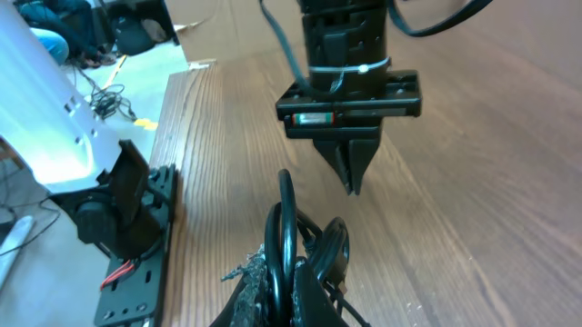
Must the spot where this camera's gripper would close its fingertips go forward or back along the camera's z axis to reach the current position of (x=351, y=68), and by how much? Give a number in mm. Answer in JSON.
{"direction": "forward", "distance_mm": 94}

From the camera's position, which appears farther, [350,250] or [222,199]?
[222,199]

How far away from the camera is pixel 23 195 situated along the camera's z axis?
70.20 inches

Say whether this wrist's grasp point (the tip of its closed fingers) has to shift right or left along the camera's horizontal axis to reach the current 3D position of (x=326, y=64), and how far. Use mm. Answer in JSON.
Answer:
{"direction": "right", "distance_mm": 25}

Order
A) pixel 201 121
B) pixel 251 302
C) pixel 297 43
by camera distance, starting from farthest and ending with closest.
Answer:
pixel 297 43 > pixel 201 121 > pixel 251 302

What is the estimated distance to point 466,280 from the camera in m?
0.325

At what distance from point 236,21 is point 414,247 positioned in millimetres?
666

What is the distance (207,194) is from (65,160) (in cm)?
22.7

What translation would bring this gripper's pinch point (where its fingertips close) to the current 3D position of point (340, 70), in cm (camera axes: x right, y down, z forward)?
(3.4, -9.4, 9.7)

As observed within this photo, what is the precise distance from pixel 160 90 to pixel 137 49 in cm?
104.3

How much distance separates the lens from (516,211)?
377mm

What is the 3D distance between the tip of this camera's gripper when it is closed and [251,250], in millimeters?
307

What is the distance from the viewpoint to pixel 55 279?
1337 millimetres

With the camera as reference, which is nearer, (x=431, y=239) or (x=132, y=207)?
(x=132, y=207)

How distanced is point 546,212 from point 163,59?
3.324 metres

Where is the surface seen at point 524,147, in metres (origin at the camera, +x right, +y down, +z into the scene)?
(0.365, -0.022, 0.453)

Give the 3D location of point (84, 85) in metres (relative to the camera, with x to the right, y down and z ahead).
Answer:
(-1.913, -0.713, 2.734)

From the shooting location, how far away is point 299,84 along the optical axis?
0.783 ft

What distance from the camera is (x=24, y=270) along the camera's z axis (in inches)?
54.88

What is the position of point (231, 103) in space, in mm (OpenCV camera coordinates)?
(-126, -130, 651)

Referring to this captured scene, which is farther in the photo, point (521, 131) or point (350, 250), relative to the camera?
point (521, 131)

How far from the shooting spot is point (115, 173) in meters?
0.285

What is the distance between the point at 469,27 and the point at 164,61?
290.8 centimetres

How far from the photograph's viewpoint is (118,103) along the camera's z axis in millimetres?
2464

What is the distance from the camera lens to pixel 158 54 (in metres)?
3.159

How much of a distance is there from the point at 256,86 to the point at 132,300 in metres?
0.501

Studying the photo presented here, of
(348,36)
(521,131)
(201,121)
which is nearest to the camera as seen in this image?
(348,36)
